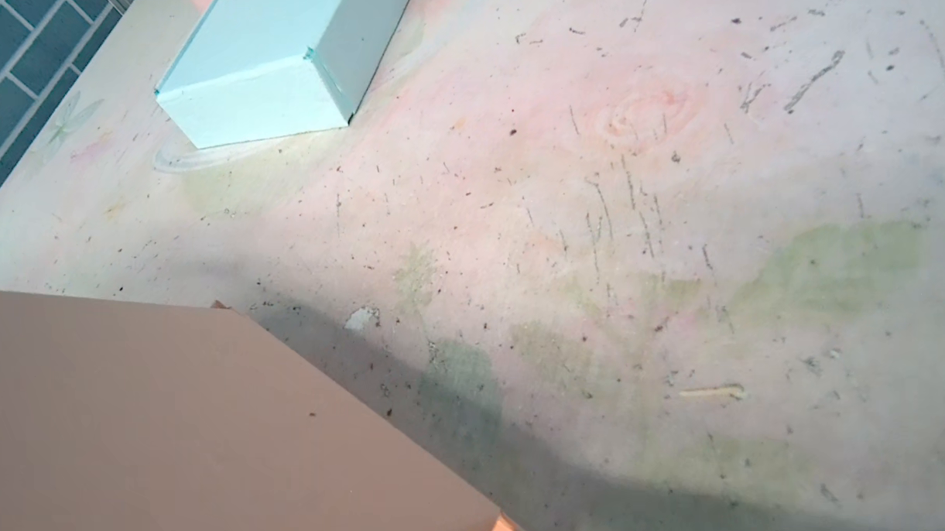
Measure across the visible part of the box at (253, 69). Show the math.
Real size ≈ 17.3 cm
Opposite edges: (162, 107), (403, 8)
Size in pixels = √((403 − 162)² + (107 − 8)²) = 261 px
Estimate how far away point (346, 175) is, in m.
0.285
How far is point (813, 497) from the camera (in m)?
0.131
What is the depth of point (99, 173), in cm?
45.7
